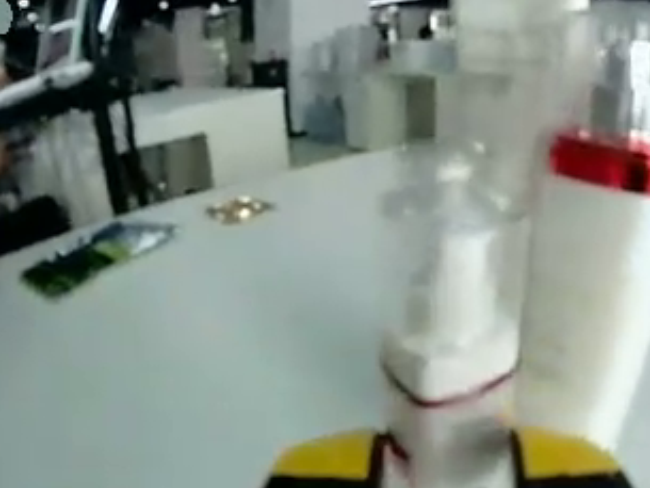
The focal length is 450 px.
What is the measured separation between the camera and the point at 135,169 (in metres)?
1.523

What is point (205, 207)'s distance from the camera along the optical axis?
0.503 m

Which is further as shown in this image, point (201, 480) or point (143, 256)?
point (143, 256)

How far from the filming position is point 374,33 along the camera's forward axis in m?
3.635

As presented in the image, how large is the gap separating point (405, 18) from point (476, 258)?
5.606 metres

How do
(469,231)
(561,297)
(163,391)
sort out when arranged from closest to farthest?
(469,231) < (561,297) < (163,391)

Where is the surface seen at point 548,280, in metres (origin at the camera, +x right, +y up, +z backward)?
(0.062, -0.011, -0.113)

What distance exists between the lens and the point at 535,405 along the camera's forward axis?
130 millimetres

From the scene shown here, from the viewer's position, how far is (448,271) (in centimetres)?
8.8

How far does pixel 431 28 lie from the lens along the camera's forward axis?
16.237ft

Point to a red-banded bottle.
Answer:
(602,286)

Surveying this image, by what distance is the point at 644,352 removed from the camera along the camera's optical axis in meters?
0.114

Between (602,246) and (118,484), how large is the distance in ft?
0.680

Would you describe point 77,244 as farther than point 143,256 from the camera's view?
Yes

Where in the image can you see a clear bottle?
(448, 367)

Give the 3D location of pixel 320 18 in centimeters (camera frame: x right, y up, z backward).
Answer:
(-15.4, 225.1, -411.5)

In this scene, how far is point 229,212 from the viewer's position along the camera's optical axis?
0.477m

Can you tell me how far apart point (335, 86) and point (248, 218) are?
151.52 inches

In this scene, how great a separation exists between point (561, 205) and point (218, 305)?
24.1 cm
